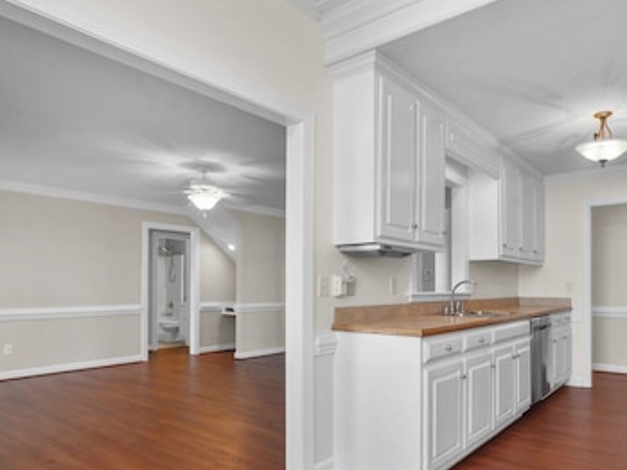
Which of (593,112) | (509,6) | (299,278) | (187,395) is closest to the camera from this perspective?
(509,6)

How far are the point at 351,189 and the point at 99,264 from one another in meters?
5.45

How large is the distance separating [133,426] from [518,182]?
168 inches

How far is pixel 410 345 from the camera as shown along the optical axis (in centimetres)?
245

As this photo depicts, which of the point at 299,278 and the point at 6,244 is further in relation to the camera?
the point at 6,244

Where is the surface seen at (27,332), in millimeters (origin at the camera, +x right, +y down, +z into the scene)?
(-3511, 1280, 6528)

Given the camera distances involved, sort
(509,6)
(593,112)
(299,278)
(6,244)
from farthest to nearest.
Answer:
(6,244), (593,112), (299,278), (509,6)

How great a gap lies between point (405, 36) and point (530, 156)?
280 centimetres

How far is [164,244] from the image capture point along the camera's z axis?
33.8 feet

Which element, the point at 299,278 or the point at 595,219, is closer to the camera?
the point at 299,278

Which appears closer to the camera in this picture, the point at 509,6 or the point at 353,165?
the point at 509,6

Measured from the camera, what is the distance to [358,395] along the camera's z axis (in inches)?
107

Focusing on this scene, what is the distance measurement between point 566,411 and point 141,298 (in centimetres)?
612

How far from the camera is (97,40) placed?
2043mm

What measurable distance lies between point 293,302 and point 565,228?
4.00m

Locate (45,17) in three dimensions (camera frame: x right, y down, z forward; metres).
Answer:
(-0.90, -0.75, 1.89)

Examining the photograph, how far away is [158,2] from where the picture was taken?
2236mm

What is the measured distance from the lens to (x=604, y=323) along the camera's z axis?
222 inches

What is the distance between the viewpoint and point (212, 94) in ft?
8.15

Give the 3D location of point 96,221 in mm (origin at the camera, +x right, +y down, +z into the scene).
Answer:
(-2944, -143, 7228)

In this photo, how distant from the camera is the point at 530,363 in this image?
3689mm

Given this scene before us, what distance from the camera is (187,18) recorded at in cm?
234

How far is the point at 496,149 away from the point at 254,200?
412 cm
